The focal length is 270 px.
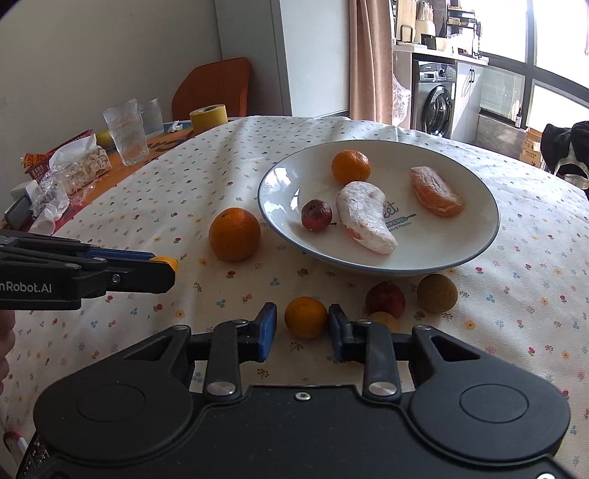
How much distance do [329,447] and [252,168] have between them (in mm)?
340

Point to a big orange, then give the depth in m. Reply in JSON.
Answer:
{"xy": [235, 234], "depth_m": 0.203}

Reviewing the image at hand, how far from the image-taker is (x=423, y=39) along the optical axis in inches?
57.55

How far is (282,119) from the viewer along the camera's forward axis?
0.54 m

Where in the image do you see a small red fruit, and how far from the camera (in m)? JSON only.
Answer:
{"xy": [317, 216], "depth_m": 0.219}

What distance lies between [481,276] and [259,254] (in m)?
0.18

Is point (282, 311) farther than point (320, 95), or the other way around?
point (320, 95)

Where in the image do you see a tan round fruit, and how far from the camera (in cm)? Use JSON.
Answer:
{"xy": [437, 293], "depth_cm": 15.8}

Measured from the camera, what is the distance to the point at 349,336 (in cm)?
9.5

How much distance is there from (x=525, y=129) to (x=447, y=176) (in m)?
2.65

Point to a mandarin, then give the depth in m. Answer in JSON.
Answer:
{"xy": [351, 167], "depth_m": 0.266}

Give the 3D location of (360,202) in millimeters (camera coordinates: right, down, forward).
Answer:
(50, -35, 229)

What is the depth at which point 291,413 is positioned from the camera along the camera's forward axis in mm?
50

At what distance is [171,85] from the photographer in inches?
42.62

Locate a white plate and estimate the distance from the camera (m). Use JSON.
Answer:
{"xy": [295, 184], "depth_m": 0.268}

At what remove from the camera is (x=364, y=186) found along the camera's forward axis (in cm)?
25.0

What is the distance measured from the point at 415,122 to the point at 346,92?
62.7cm

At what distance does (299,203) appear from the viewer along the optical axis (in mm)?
257

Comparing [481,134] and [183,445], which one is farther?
[481,134]

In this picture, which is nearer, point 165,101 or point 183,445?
point 183,445

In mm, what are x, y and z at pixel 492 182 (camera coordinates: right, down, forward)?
(250, -81, 293)

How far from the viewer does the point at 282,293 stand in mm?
192

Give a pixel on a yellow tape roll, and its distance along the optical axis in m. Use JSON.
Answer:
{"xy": [209, 117], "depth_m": 0.508}
